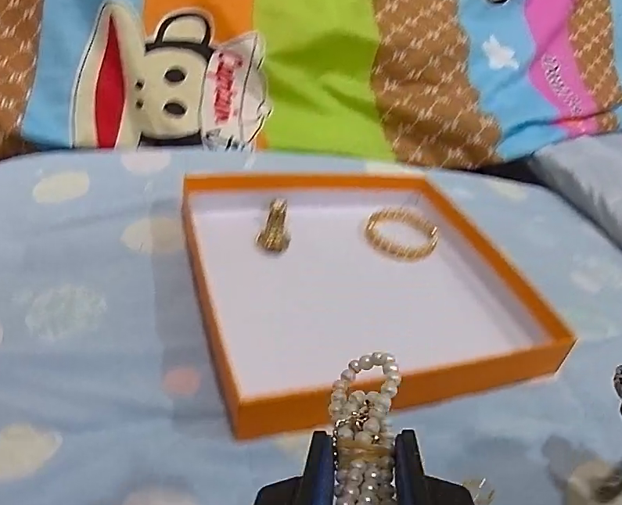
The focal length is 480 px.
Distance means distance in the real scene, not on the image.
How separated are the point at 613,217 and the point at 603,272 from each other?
0.099m

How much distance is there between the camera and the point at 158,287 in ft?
0.940

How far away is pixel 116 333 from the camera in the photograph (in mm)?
251

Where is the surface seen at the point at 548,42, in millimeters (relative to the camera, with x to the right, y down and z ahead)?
(374, -359, 668)

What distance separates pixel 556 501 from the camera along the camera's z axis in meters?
0.198

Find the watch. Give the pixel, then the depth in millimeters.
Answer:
(273, 226), 348 millimeters

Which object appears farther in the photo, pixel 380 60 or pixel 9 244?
pixel 380 60

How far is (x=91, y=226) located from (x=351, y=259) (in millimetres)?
193

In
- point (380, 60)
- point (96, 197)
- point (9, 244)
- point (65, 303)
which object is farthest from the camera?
point (380, 60)

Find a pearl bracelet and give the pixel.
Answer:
[364, 474]

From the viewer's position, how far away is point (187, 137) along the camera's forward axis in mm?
475

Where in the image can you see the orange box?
(402, 394)

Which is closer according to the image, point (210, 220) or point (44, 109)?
point (210, 220)

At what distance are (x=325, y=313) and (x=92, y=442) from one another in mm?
157

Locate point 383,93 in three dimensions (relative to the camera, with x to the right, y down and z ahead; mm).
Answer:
(85, -197, 564)

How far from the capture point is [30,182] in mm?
367

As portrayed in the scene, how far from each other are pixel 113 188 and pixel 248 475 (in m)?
0.272

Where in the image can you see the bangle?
(399, 233)

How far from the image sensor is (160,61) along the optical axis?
45.6cm

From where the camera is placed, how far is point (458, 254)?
0.370 metres

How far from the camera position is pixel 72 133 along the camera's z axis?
44.6cm
